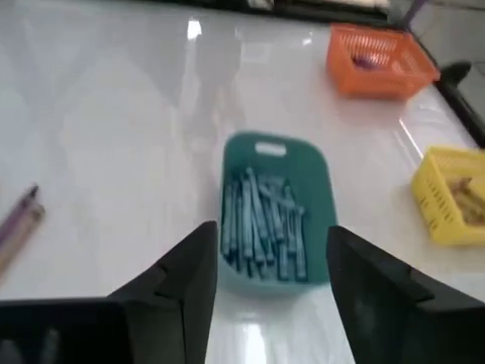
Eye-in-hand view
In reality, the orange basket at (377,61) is 0.173 metres wide.
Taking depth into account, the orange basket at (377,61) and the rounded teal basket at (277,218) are 0.402 metres apart.
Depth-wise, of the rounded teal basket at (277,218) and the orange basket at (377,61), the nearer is the rounded teal basket.
